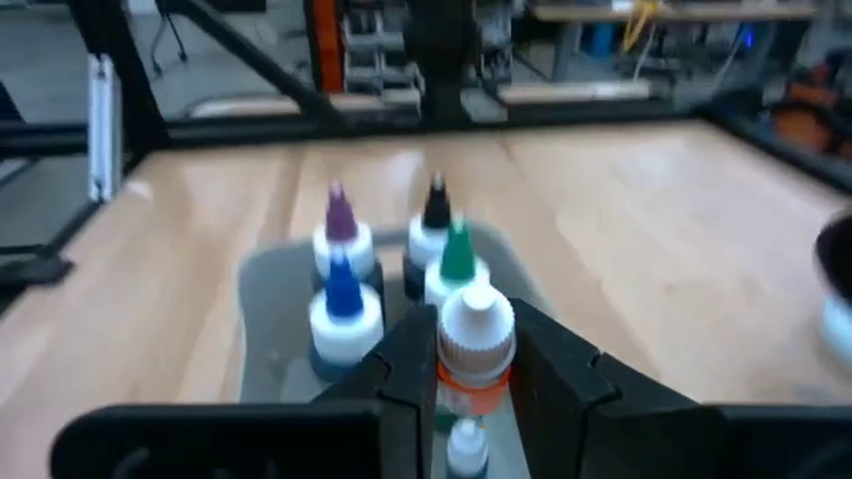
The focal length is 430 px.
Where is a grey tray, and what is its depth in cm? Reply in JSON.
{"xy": [280, 379], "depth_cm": 24.1}
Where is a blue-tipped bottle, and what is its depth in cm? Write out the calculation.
Location: (344, 310)
Edge pixels: (309, 318), (381, 315)
Size in pixels = √((381 − 309)² + (318 − 315)²) = 72 px
True size ≈ 2.7 cm
Depth = focal length × true size / size in pixels = 430 × 2.7 / 72 = 16.1 cm
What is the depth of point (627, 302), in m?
0.31
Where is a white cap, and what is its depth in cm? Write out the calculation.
Location: (466, 445)
Edge pixels: (447, 447), (487, 447)
Size in pixels = 487 − 447 = 40 px
True size ≈ 1.7 cm
Depth = focal length × true size / size in pixels = 430 × 1.7 / 40 = 18.3 cm
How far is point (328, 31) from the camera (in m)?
2.06
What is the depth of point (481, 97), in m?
0.56
